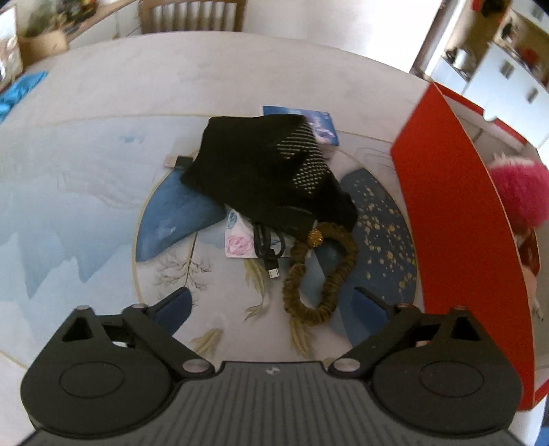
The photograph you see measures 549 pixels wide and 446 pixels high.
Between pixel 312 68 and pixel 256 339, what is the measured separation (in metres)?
0.39

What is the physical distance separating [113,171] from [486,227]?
31.3cm

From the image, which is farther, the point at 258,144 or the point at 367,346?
the point at 258,144

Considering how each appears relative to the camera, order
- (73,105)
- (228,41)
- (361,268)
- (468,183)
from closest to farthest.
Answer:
(468,183) < (361,268) < (73,105) < (228,41)

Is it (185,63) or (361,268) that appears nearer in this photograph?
(361,268)

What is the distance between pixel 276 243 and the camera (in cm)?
19.6

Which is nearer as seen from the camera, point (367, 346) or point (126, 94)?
point (367, 346)

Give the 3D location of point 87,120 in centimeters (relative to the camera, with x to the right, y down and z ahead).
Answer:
(-23.6, -13.8, 24.3)

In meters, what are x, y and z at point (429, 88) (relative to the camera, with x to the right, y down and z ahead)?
(0.152, -0.135, 0.186)

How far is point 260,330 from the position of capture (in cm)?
16.7

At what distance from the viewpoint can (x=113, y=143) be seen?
0.749 ft

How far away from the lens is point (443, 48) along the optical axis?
5.773 ft

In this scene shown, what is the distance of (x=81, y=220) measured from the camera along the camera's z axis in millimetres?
184

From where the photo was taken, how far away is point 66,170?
205mm

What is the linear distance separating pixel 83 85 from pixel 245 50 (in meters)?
0.28

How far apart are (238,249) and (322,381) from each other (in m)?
0.15

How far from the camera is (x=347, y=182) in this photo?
0.24 m

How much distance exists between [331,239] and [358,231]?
1.14 inches

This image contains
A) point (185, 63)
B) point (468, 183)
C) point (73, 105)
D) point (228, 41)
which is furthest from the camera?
point (228, 41)

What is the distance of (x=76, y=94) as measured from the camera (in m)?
0.27

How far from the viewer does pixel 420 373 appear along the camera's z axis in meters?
0.05

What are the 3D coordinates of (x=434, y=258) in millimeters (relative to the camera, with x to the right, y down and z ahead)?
(137, 25, 183)

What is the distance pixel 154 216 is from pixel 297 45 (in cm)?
42.1
